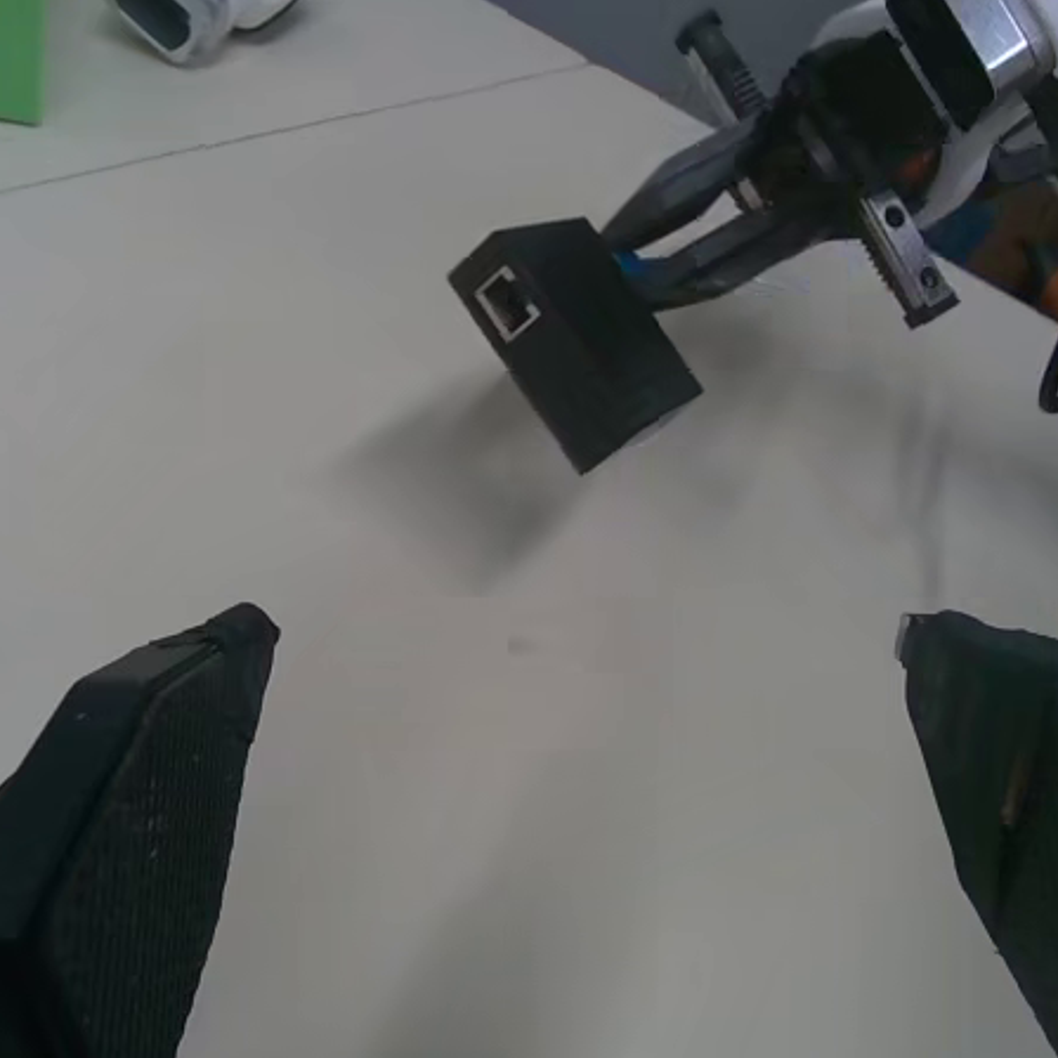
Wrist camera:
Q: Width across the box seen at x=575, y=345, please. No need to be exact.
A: The real width of the box seen at x=575, y=345 is roughly 6 cm.
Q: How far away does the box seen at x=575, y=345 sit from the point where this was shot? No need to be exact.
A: The estimated depth of the box seen at x=575, y=345 from the camera is 22 cm.
